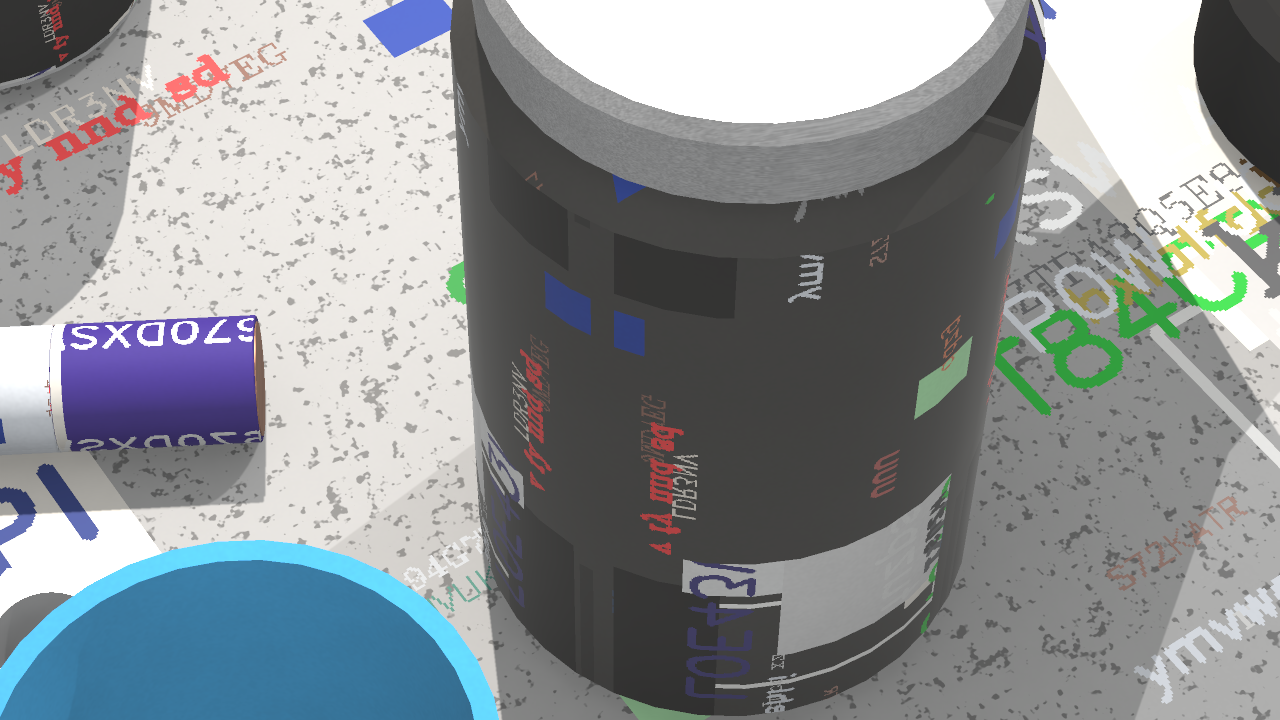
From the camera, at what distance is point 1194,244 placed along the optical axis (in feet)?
1.812

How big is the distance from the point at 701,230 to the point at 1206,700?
14.8 centimetres

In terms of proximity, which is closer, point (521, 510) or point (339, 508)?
point (521, 510)

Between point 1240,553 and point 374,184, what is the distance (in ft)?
0.536

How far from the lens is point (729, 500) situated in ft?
1.446

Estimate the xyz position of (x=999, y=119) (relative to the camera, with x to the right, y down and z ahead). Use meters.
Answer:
(0.046, -0.031, 0.407)

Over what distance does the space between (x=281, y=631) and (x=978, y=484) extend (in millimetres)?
152

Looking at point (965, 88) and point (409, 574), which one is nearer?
point (965, 88)

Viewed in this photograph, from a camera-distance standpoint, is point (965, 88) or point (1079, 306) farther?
point (1079, 306)

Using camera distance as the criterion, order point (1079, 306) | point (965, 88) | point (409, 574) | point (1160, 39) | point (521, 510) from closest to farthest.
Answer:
point (965, 88), point (521, 510), point (409, 574), point (1079, 306), point (1160, 39)

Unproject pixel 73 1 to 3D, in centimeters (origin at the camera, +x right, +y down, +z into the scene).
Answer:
(-10.0, -6.3, 55.9)

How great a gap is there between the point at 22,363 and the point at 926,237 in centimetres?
17.3

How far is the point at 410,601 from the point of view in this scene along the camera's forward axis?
39.7 cm

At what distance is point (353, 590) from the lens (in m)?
0.400

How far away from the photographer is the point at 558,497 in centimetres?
45.7

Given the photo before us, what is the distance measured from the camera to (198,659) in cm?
41.4

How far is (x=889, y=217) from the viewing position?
0.399 m

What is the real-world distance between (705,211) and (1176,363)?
0.164 metres

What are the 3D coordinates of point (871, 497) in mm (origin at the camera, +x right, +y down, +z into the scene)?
(33, 19, 449)

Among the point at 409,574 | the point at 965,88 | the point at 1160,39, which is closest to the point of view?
the point at 965,88

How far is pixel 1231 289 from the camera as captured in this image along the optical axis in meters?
0.546

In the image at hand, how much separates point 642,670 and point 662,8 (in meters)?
0.127

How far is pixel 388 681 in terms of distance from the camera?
0.410 metres
